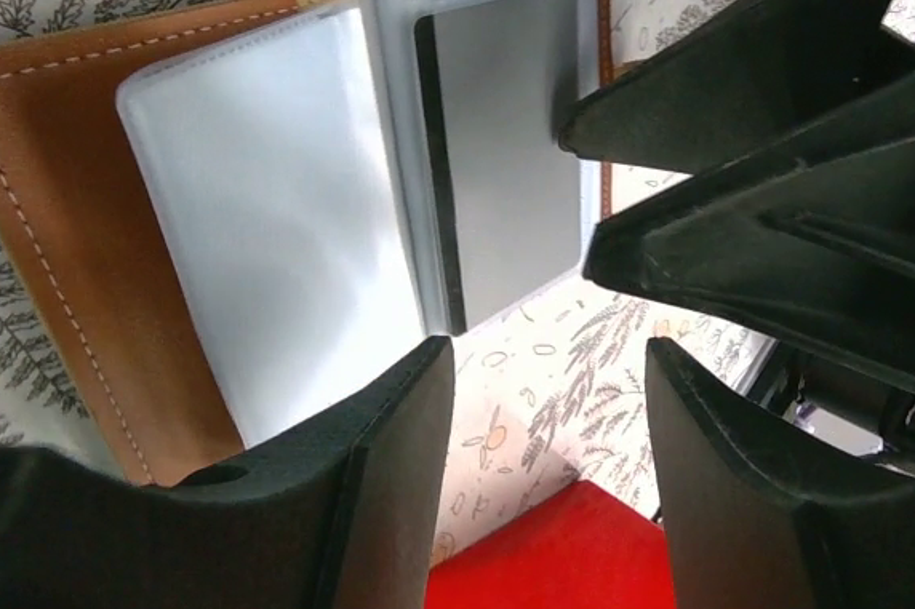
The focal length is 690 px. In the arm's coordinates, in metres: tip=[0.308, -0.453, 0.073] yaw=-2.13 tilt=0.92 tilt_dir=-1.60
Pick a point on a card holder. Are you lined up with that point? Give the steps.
Card holder: at (40, 186)
Where the gripper would land if it went straight down: (426, 280)
Gap right in the image: about -0.071 m
Gap up in the image: about 0.044 m
Image right, in the arm's axes = (cos(yaw), sin(yaw)) = (cos(-2.13), sin(-2.13)) = (-0.531, -0.848)
Image up, in the arm's axes = (-sin(yaw), cos(yaw)) = (0.848, -0.531)
Move = gap right * image right + gap up * image up = -0.071 * (-0.531, -0.848) + 0.044 * (0.848, -0.531) = (0.075, 0.037) m
New position = tip + move = (0.308, -0.453) + (0.075, 0.037) = (0.383, -0.416) m
Distance to move = sqrt(0.075^2 + 0.037^2) = 0.084 m
Lined up (within 0.02 m)? 0.084 >= 0.02, so no
